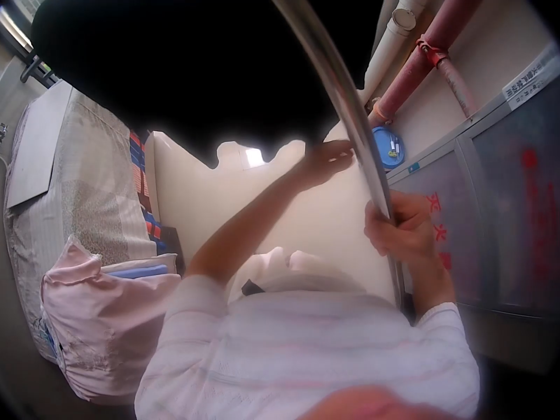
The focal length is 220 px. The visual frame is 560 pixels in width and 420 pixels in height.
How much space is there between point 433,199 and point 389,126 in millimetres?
555

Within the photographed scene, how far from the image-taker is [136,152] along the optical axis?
0.913m

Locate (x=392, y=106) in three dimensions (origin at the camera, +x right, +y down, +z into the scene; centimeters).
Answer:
(59.6, -53.0, 91.8)

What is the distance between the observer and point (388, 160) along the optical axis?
1.036 metres

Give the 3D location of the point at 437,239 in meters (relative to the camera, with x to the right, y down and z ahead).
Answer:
(0.669, 0.128, 0.727)

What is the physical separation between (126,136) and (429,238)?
1164 mm

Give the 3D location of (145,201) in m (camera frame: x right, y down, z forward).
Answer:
(-0.650, -0.036, 0.900)

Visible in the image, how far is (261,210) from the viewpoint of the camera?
1.103 ft

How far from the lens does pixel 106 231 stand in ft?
1.723

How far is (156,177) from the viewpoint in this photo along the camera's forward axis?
117.7 cm

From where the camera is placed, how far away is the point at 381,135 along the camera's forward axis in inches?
41.66

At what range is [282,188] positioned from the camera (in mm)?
348

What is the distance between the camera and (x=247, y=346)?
0.180 metres

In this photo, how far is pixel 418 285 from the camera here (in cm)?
23.3
